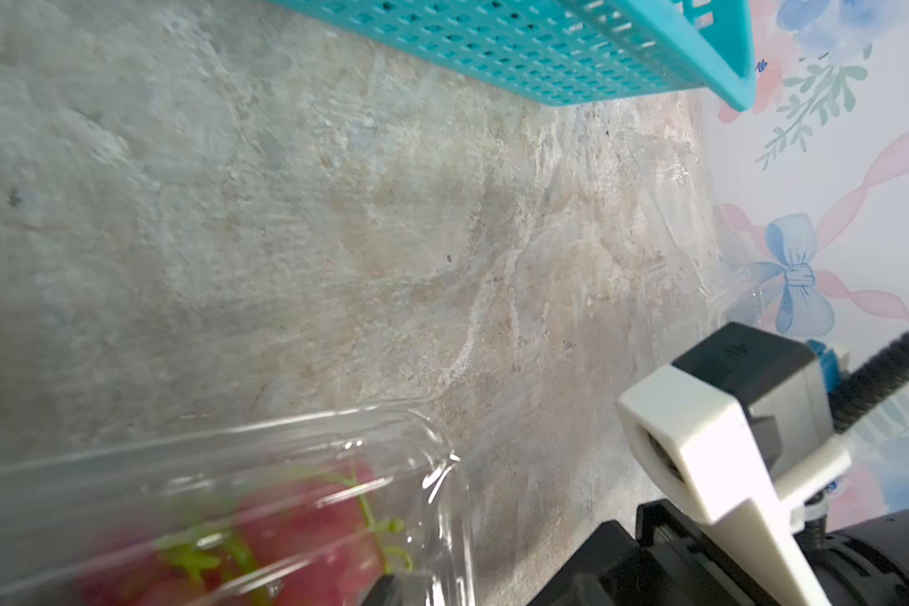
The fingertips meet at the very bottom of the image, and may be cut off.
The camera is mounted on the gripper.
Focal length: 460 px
Input: Where along the depth axis is the teal basket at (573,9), counting from the camera, in mm? Roughly is fine. Return JSON.
Output: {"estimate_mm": 147}
Input: Where along the depth axis is the container at (23,594), counting from the camera, in mm? Roughly is fine. Return JSON.
Output: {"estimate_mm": 103}
Input: The teal basket is the target. How far do I shift sideways and vertically to align, in mm? Roughly is fine. Return JSON. Use signs: + is right and down.
Output: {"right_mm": 27, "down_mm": -109}
Input: gripper to the container at (23,594): go left or go right? Return JSON.
Output: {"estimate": "left"}
